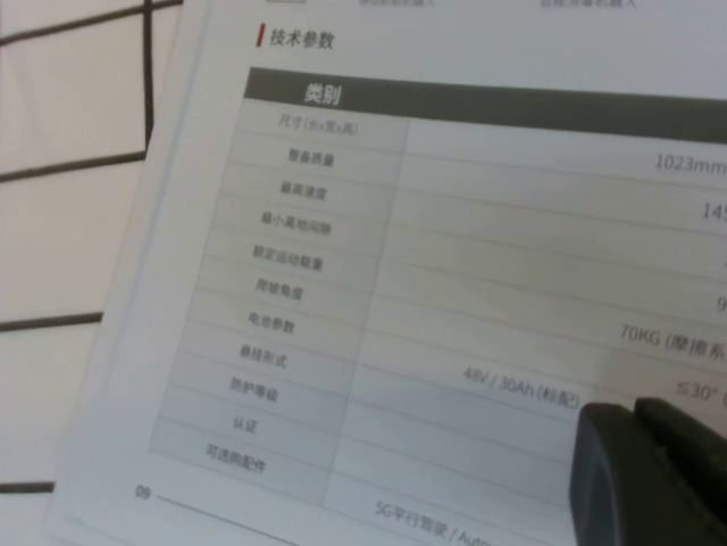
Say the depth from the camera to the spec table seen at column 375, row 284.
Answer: Roughly 17 cm
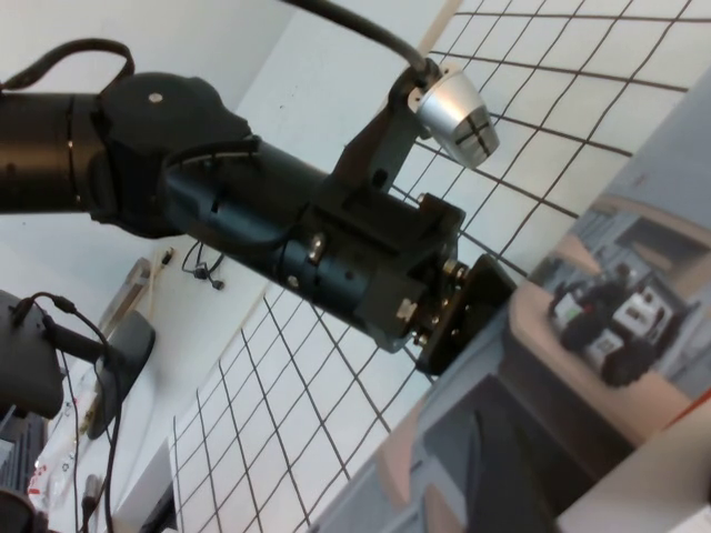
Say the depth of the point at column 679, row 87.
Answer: Roughly 35 cm
